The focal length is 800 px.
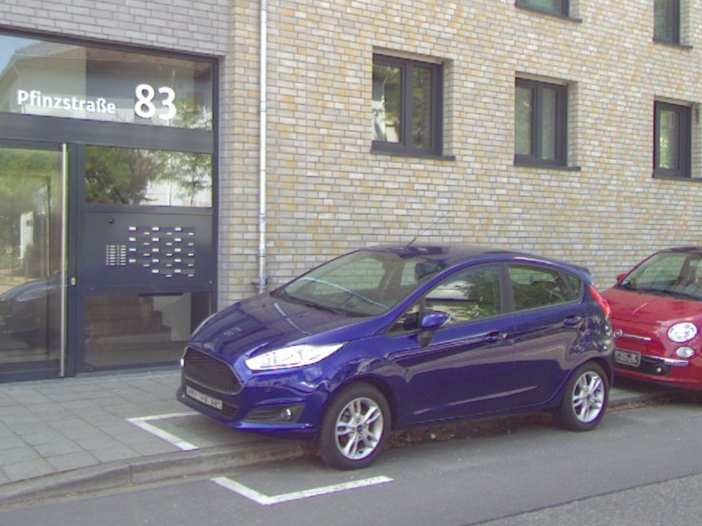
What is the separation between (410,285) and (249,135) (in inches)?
138

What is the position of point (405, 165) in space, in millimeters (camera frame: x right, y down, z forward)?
(659, -1183, 10360)

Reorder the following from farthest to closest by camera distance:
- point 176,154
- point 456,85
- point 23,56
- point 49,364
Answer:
point 456,85 > point 176,154 > point 23,56 > point 49,364

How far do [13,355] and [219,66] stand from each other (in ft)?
13.5

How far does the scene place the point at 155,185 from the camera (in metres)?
10.6

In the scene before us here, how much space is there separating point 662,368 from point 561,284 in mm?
2001

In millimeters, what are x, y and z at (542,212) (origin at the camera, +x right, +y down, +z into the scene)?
(2691, -707, 12096)

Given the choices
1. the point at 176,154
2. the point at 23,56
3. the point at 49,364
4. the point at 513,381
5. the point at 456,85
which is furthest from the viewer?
the point at 456,85

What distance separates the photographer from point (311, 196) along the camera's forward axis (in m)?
9.42

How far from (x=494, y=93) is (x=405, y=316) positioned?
20.6ft

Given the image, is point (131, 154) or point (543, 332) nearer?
point (543, 332)

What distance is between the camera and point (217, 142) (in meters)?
8.77

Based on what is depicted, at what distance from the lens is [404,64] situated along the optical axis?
1066 cm

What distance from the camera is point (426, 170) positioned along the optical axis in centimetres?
1059

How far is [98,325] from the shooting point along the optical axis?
397 inches

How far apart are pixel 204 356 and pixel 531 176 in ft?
24.3

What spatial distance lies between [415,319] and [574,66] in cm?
791

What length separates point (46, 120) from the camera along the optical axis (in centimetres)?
755

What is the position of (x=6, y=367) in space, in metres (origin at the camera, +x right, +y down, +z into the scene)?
(-3.36, 0.99, 7.43)

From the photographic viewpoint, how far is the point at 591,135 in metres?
12.8

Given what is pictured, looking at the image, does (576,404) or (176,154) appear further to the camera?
(176,154)

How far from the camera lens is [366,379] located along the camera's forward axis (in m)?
5.72

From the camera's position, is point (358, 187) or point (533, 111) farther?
point (533, 111)
